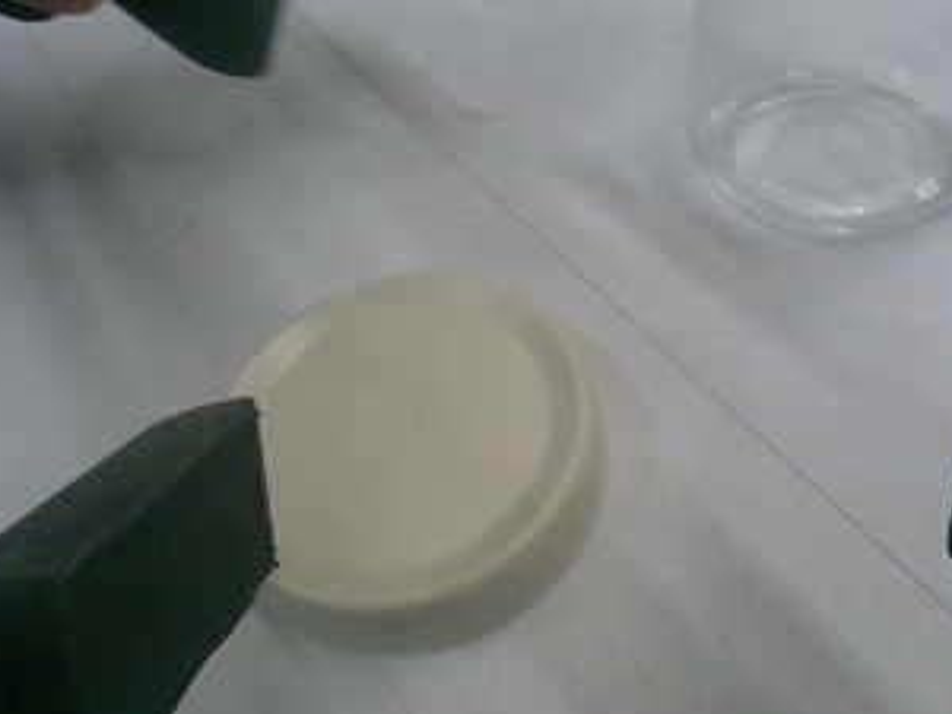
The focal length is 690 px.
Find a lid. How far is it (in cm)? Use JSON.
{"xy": [420, 455], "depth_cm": 13.8}
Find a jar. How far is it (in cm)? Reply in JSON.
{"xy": [845, 144], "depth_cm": 20.5}
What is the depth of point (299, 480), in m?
0.138
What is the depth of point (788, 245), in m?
0.184
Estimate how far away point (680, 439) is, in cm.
15.5
